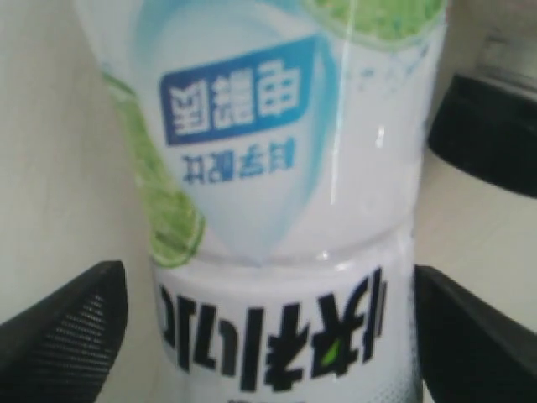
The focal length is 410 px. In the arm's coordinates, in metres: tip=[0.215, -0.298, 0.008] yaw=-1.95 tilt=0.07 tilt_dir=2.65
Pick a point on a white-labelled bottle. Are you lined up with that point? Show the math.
White-labelled bottle: pixel (277, 210)
Spot straight below the gripper: (272, 249)
Offset right in the image ≈ 0.001 m
Offset up in the image ≈ 0.050 m
Image right, in the arm's axes = (cos(yaw), sin(yaw)) = (cos(-1.95), sin(-1.95)) = (-0.370, -0.929)
Image up, in the arm's axes = (-sin(yaw), cos(yaw)) = (0.929, -0.370)
Move = offset right × image right + offset up × image up = 0.001 × (-0.370, -0.929) + 0.050 × (0.929, -0.370) = (0.046, -0.019) m
Goal = tip + move = (0.215, -0.298) + (0.046, -0.019) = (0.261, -0.317) m
Distance to move = √(0.046² + (-0.019)²) = 0.050 m
Lined up (within 0.02 m)? 0.050 ≥ 0.02, so no
